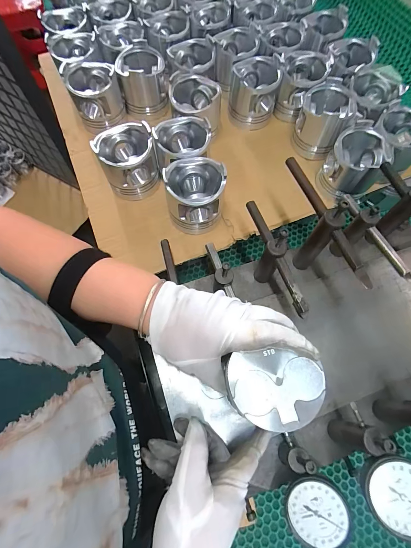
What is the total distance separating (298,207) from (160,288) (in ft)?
0.96

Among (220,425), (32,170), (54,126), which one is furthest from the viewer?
(32,170)

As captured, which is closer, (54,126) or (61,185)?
(54,126)

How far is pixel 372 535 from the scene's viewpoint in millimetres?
372

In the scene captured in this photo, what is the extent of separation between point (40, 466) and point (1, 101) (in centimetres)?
140.3

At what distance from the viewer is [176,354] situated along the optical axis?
0.25 metres

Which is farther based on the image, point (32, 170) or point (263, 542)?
point (32, 170)

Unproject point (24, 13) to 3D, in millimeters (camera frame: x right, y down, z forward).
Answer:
(-1022, -1473, 1525)

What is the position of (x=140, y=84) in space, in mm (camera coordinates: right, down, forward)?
(-111, -323, 460)

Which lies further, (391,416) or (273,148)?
(273,148)

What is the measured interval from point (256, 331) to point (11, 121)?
1.44 m

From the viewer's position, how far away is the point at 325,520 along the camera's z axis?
23.7 centimetres

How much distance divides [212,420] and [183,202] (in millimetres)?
264

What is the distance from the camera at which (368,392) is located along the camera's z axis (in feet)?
1.03

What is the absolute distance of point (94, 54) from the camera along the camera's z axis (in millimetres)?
477

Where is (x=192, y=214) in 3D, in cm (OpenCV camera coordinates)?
(-1.8, -8.7, 39.2)

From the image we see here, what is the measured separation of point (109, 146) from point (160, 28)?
1.070 ft

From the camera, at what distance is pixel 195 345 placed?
0.24 m

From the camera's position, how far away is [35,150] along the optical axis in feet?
4.08

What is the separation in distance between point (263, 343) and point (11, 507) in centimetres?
17.6

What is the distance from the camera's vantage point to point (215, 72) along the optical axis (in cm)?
49.1

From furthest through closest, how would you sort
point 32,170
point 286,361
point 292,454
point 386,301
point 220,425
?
1. point 32,170
2. point 386,301
3. point 220,425
4. point 292,454
5. point 286,361

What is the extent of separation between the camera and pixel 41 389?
13.8 cm
